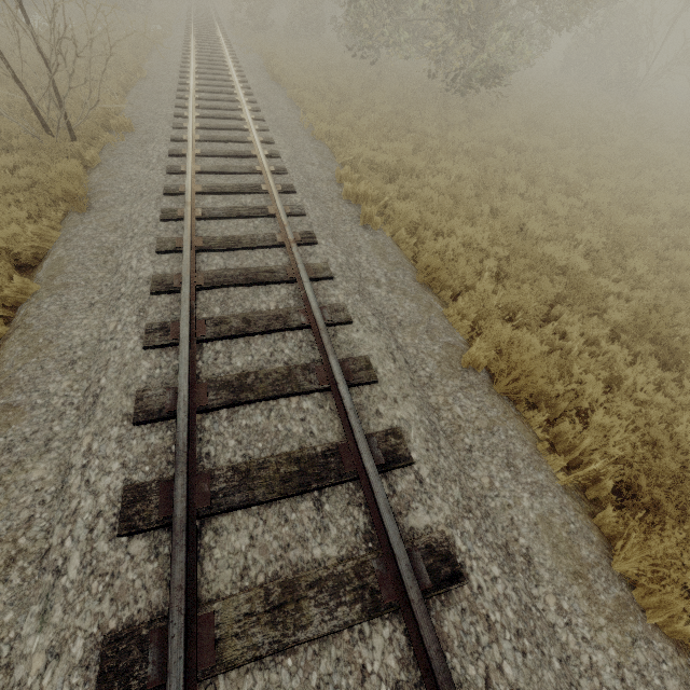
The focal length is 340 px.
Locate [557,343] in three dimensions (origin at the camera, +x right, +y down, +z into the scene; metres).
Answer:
(3.41, -0.03, 5.53)

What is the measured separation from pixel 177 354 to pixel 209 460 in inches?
55.6

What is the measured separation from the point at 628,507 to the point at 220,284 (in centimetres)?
566

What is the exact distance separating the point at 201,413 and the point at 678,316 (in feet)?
26.6

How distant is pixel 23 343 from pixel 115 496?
2.56m

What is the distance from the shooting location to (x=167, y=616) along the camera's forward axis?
7.61ft

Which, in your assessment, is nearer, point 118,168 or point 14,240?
point 14,240

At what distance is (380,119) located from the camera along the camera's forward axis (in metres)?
11.8

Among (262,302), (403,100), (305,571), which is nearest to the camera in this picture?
(305,571)

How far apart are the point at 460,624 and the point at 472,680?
0.29m

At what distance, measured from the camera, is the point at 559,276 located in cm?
678

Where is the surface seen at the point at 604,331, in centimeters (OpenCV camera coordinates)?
(420, -22, 559)

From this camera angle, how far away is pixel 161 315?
432 cm

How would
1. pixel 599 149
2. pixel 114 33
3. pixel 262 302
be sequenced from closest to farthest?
1. pixel 262 302
2. pixel 599 149
3. pixel 114 33

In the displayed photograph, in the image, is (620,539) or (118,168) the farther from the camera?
(118,168)

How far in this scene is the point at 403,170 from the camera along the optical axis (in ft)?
30.9

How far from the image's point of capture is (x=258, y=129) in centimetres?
955

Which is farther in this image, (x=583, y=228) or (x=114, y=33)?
(x=114, y=33)

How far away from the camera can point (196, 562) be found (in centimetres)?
254

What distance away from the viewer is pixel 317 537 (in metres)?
2.79

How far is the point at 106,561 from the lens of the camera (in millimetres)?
2539

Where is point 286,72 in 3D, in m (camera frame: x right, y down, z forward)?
(-2.88, -13.36, 16.94)
